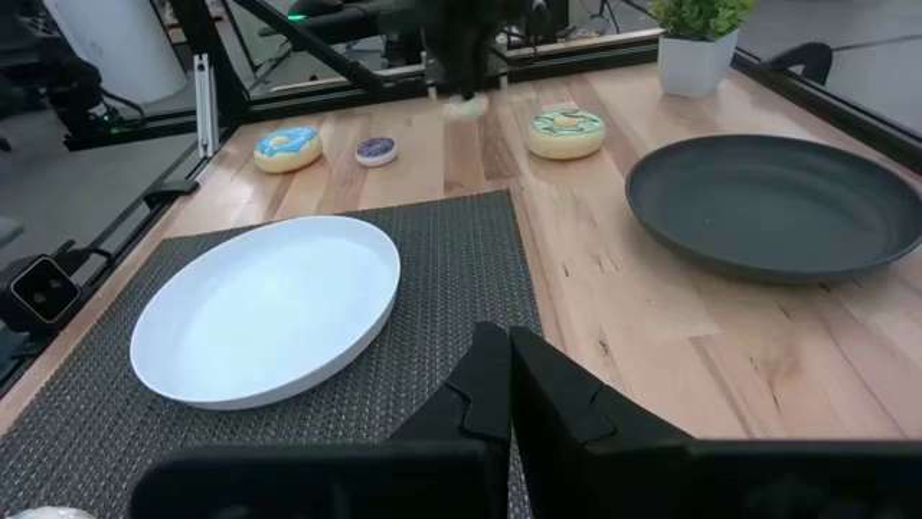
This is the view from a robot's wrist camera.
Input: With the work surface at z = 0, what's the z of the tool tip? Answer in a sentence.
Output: To bring its tips level with the work surface, the hand must descend 149 mm.
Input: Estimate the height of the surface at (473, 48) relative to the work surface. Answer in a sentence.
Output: The surface at (473, 48) is 112 mm above the work surface.
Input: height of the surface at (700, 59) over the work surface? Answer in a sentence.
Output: Relative to the work surface, the height of the surface at (700, 59) is 48 mm.
